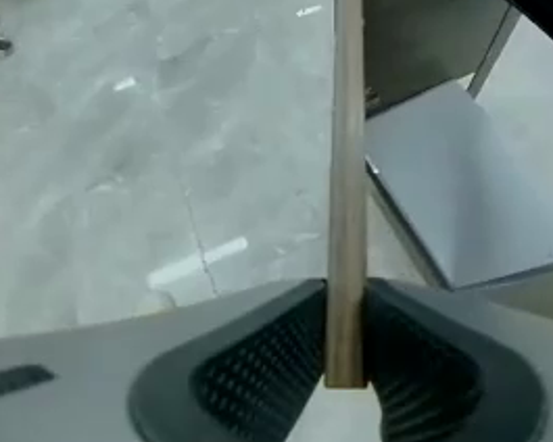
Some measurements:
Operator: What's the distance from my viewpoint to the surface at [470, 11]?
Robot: About 396 millimetres
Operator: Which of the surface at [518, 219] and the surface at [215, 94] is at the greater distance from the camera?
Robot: The surface at [215, 94]
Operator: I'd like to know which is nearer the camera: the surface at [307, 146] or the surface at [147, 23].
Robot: The surface at [307, 146]
